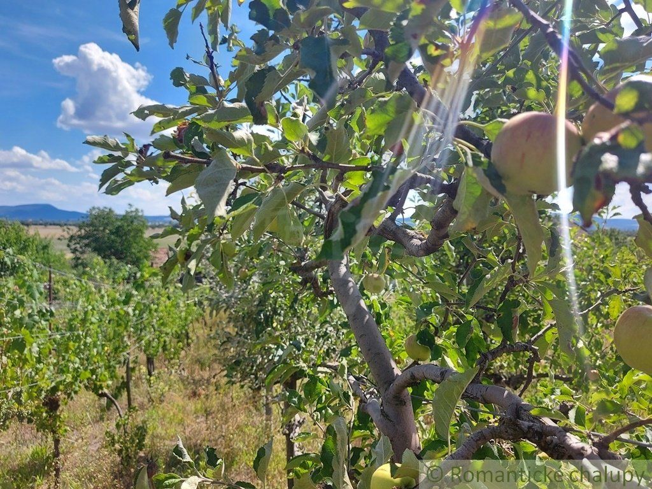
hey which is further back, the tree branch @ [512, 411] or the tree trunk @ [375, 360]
the tree trunk

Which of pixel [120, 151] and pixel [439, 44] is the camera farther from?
pixel [120, 151]

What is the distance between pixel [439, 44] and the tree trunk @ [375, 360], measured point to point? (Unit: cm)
83.2 cm

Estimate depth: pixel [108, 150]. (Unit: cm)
95.9 cm

